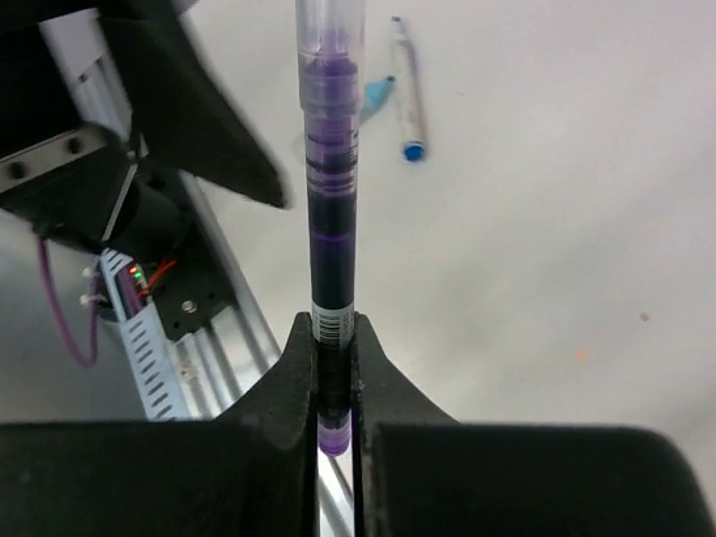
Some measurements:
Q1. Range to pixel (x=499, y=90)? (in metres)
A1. 0.372 m

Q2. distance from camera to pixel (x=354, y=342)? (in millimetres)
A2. 119 mm

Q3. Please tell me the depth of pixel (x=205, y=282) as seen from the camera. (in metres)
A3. 0.421 m

